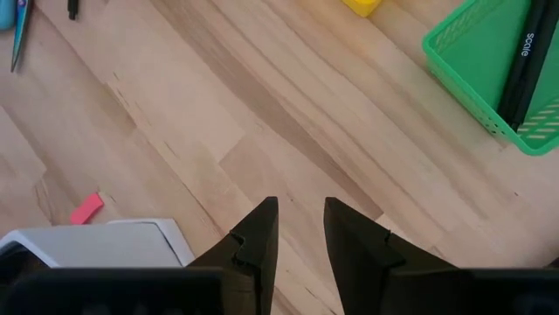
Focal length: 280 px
**Question:** Is the green bin @ column 470, row 44 within a radius of 7 inches around the gripper fingertips? Answer yes or no.
**Answer:** No.

